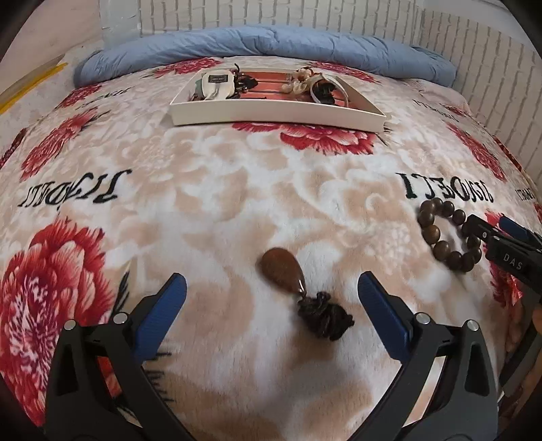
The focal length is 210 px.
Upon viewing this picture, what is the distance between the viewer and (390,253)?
147mm

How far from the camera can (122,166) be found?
0.659ft

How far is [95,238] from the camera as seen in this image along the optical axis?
13.7cm

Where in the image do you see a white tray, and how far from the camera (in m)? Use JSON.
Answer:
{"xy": [271, 113], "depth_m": 0.263}

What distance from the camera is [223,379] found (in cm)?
8.8

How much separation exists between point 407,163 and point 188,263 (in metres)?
0.30

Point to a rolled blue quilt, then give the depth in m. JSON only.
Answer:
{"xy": [264, 47], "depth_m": 0.641}

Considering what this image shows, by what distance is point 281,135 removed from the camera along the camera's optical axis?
25.4 cm

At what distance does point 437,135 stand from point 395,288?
0.44 meters

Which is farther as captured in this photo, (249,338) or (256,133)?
(256,133)

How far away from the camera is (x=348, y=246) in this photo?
15.3 cm

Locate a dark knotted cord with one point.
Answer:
[286, 276]

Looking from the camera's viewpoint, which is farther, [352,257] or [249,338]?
[352,257]

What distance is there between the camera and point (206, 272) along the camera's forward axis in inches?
5.18

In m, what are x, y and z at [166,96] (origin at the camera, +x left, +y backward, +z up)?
(0.208, -0.332, 0.240)

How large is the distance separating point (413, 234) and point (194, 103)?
29.7cm

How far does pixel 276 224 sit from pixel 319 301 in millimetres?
72

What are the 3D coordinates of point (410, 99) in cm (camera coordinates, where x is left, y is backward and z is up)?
(-47.4, -50.9, 39.4)

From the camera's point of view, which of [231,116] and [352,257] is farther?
[231,116]

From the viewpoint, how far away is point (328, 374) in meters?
0.09
